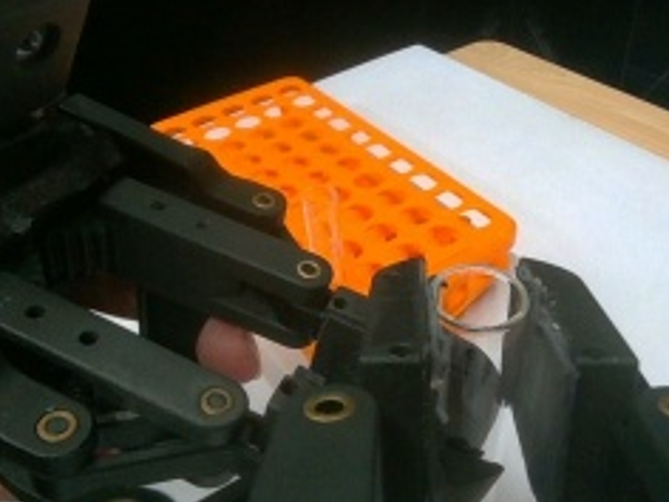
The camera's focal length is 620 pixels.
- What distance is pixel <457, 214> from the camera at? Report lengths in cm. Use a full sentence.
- Pixel <457, 214> lies at roughly 32.6 centimetres from the camera.
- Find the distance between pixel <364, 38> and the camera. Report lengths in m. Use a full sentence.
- The distance between the lens and pixel <364, 38> is 1.394 metres.
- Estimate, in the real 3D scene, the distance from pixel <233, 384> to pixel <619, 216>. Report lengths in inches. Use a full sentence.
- A straight line from pixel <233, 384> to pixel <619, 216> would be 13.6 inches long.
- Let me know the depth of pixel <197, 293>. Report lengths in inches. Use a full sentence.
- Along the camera's viewing axis, pixel <197, 293> is 5.4 inches out.
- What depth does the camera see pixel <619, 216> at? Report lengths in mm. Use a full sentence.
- The depth of pixel <619, 216> is 380 millimetres.
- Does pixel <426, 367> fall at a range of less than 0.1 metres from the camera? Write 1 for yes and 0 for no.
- 1
